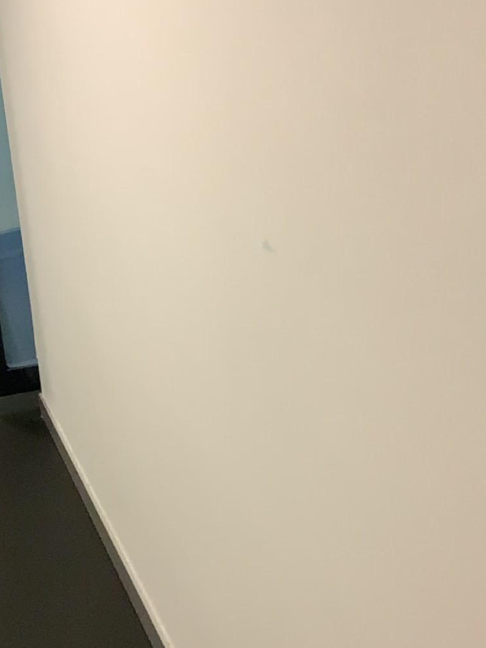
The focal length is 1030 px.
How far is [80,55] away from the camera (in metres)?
2.01

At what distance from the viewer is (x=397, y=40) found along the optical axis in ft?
2.97

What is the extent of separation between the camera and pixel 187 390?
169cm

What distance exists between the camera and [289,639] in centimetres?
141

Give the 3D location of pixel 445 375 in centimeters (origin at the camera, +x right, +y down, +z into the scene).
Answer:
(18, 5, 92)

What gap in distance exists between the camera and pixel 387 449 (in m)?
1.04

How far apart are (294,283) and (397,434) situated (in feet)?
0.83

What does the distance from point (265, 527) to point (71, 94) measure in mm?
1123

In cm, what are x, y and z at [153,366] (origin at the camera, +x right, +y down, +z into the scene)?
(-16, 8, 187)

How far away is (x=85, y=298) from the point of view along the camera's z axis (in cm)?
233

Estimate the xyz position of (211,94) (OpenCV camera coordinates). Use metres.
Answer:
(-0.04, -0.30, 1.36)

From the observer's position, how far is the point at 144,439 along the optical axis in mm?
2012

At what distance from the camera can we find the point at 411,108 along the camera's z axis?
2.95ft

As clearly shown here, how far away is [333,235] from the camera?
108cm

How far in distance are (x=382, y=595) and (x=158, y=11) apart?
2.88 ft
